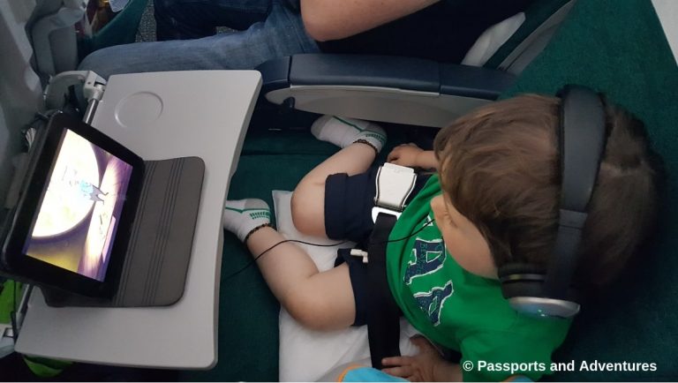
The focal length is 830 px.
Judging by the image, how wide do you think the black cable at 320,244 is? 0.1 inches
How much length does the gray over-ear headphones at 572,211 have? 7.0 inches
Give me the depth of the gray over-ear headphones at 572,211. 24.7 inches
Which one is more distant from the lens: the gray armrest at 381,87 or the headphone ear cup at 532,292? the gray armrest
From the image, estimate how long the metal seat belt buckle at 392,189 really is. 2.6 inches
